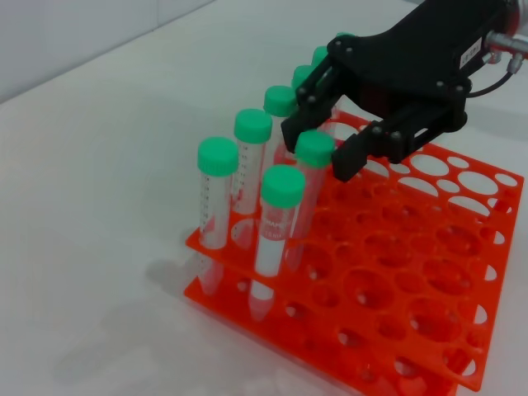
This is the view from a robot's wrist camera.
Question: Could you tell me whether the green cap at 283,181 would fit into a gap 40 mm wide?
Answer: yes

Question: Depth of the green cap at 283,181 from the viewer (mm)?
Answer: 235

